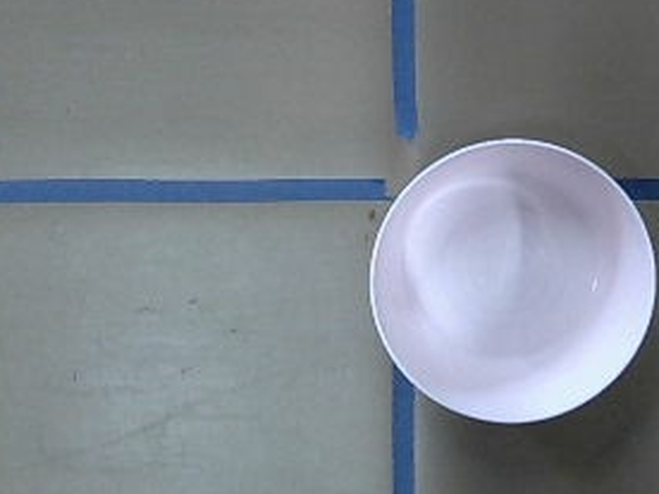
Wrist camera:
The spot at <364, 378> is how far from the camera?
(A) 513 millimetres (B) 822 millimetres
A
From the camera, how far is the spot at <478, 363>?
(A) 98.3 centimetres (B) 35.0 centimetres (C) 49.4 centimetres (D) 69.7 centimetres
C
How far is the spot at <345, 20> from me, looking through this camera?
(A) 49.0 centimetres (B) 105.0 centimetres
A
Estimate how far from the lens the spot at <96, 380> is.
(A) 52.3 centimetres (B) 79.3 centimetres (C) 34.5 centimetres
A
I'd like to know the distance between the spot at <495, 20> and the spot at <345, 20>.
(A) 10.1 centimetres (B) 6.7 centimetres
B
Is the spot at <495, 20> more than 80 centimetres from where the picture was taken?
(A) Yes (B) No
B
